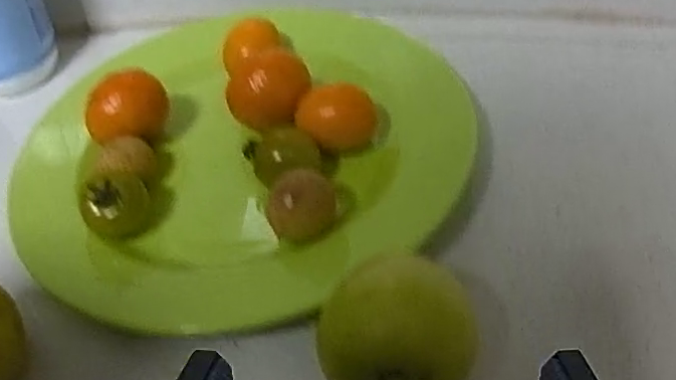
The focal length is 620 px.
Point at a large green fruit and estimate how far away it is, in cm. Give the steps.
Location: (396, 335)
Endpoints: (316, 331), (477, 331)
Span in pixels = 477 - 316 = 161 px
Real span ~ 4.7 cm
Distance = focal length * real span / span in pixels = 620 * 4.7 / 161 = 18.1 cm
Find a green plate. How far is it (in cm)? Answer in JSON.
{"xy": [212, 266], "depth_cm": 23.3}
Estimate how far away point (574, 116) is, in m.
0.305
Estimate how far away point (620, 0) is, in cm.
36.6
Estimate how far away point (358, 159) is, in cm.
27.6
